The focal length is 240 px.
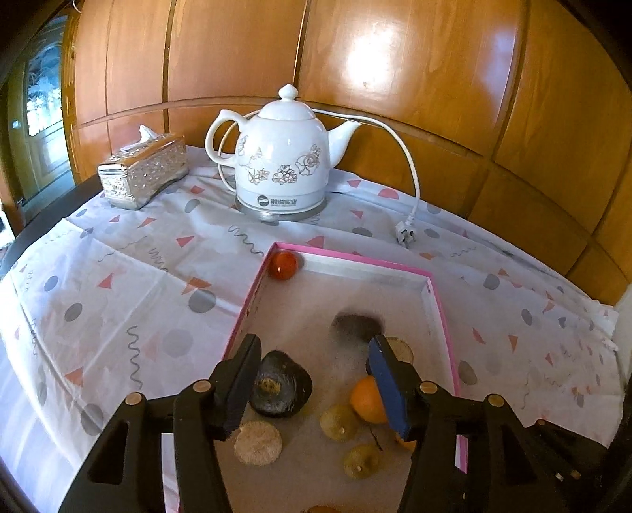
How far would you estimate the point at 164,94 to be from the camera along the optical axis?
408 mm

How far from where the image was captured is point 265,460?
115mm

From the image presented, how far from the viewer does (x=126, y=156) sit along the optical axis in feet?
0.958

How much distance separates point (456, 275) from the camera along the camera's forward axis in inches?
12.10

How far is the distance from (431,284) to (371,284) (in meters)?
0.069

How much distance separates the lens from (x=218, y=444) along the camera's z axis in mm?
132

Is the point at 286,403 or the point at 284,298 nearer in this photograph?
the point at 286,403

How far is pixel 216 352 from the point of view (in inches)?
7.56

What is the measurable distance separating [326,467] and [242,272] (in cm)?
20.9

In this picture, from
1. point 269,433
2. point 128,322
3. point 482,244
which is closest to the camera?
point 269,433

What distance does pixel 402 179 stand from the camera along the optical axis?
0.417m

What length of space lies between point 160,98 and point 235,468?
755 mm

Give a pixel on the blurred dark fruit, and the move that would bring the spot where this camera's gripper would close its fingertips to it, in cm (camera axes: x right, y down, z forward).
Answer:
(357,326), offset (4.2, 1.5, 9.7)

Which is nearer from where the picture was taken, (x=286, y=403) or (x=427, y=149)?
(x=286, y=403)

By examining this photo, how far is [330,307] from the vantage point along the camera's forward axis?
0.792ft

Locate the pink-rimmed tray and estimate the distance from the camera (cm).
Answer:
(432, 287), 24.3 cm

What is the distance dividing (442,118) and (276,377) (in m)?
0.454

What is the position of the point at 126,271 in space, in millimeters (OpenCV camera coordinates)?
(-236, -4, 240)

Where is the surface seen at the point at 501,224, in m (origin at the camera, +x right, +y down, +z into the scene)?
(0.392, -0.104, 0.388)
